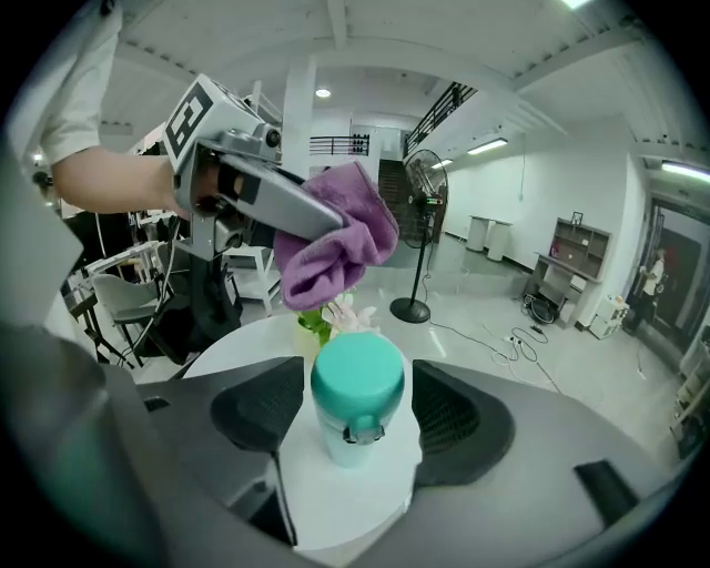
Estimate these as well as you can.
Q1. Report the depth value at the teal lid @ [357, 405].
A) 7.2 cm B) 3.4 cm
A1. A)

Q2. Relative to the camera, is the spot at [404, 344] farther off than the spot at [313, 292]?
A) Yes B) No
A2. A)

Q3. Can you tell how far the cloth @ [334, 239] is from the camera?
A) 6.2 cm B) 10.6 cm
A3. B)

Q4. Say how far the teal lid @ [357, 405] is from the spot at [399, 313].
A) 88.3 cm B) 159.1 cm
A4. B)

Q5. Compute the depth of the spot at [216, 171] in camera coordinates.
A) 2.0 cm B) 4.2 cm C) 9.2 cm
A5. C)

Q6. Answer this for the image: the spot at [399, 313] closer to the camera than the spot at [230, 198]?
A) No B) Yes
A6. A)

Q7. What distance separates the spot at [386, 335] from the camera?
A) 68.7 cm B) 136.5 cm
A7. B)

